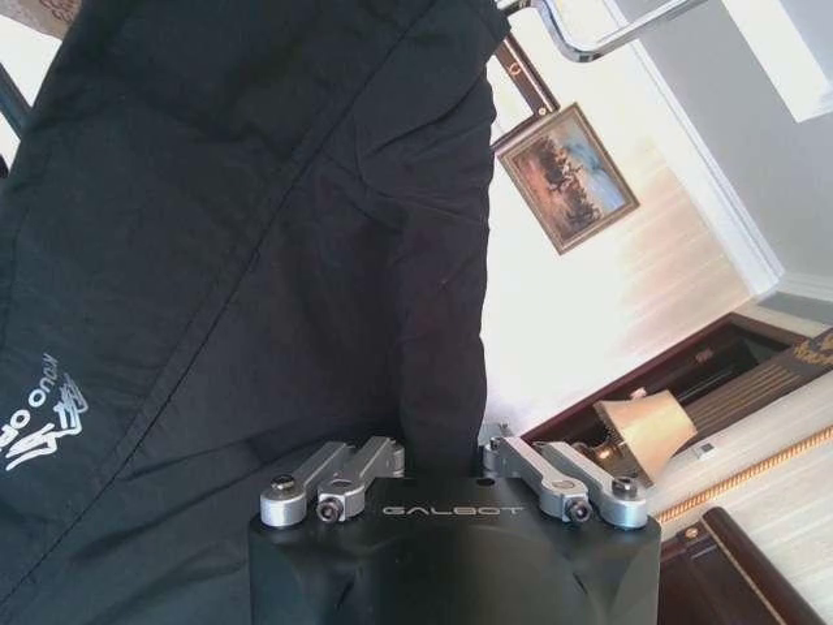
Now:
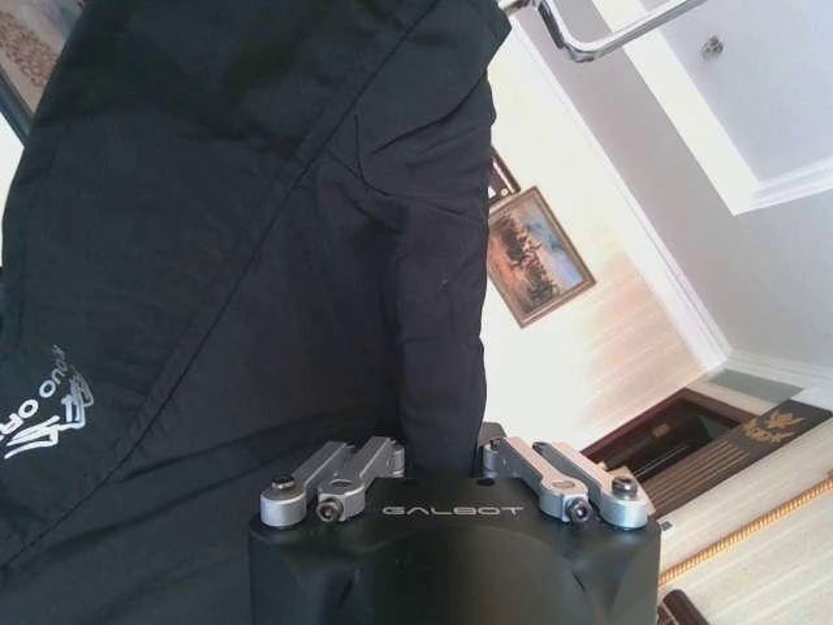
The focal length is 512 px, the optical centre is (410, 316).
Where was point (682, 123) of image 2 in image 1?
[744, 18]
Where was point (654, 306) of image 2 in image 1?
[701, 228]
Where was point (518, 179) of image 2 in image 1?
[557, 96]
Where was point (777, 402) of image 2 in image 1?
[831, 325]
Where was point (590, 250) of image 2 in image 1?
[633, 170]
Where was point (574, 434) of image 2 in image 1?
[613, 360]
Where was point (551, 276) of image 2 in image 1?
[591, 200]
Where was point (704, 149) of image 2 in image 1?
[768, 47]
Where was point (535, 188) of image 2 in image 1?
[575, 105]
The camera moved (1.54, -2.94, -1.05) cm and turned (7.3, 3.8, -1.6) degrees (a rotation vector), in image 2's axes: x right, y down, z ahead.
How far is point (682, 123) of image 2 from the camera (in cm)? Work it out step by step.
Same point in image 1: (744, 18)
Lens distortion: small
With the camera's turn undone = (744, 18) rotated by (-7.3, -3.8, 1.6) degrees = (686, 117)
Disparity in y = 117 - 123 = -6 px, too small to triangulate
Estimated depth ≈ 255.1 cm
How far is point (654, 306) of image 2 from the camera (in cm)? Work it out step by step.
Same point in image 1: (701, 228)
Lens distortion: small
With the camera's turn undone = (701, 228) rotated by (-7.3, -3.8, 1.6) degrees = (656, 303)
Disparity in y = 303 - 306 = -3 px, too small to triangulate
Estimated depth ≈ 359.5 cm
